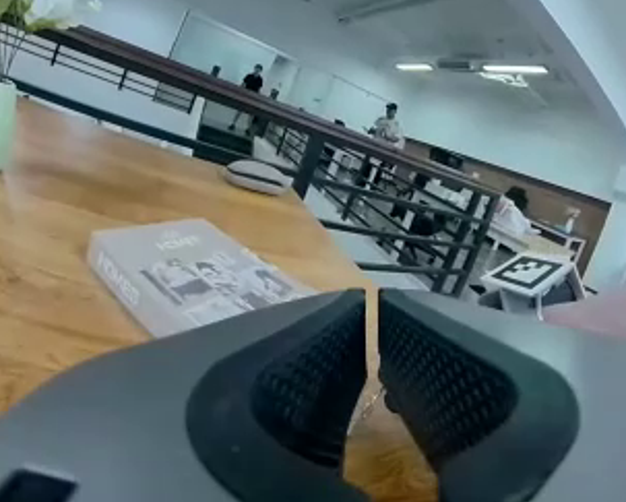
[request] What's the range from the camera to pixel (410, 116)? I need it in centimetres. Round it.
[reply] roughly 475 cm
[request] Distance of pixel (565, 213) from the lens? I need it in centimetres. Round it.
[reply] roughly 382 cm
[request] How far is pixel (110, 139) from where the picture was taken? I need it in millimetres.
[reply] roughly 684 mm
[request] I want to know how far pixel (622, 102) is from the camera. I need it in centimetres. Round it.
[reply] roughly 192 cm
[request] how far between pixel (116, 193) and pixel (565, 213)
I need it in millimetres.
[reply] roughly 5256 mm
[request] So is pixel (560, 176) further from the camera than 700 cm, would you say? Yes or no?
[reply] no
